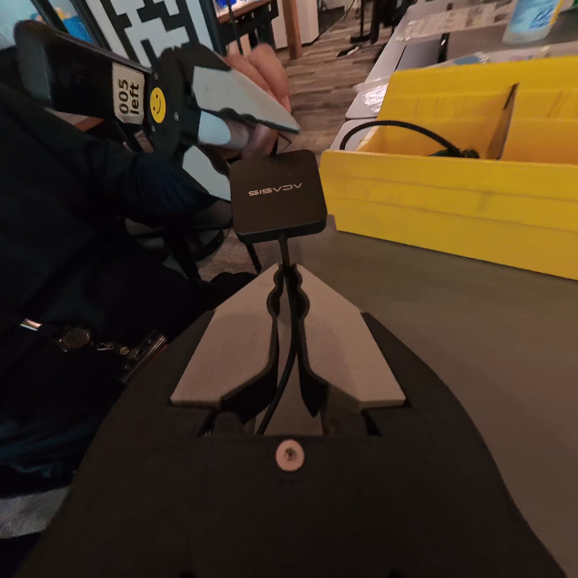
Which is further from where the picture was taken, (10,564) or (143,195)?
(143,195)

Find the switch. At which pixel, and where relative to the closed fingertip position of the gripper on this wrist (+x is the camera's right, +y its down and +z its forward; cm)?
(277, 194), offset (-0.7, -4.9, 0.8)

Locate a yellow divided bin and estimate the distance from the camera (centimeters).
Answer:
[438,203], 20.9 centimeters

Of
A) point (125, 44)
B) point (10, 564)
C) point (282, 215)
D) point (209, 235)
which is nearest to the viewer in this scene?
point (282, 215)

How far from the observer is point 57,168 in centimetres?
33.8

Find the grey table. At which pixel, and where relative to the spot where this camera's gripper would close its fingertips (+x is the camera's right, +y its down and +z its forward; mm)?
[438, 328], offset (128, 48, 55)

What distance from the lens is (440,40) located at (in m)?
0.70

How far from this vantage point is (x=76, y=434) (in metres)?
0.31

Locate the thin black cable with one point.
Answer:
[284, 250]

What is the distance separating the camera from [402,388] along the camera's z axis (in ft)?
0.22

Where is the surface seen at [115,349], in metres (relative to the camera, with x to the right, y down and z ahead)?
(-0.224, 0.078, 0.312)

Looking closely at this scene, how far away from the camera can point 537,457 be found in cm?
14.9

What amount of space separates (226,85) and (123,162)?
31.9 cm

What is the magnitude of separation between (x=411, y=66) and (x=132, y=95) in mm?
723

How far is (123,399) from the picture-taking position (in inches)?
2.51

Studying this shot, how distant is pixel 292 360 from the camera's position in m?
0.17

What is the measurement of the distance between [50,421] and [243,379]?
1.218ft

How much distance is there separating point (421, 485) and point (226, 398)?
0.05 metres

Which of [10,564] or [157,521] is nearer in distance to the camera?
[157,521]

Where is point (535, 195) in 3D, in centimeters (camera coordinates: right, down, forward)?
(17.2, -6.5, 16.9)

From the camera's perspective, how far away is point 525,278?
0.721 ft
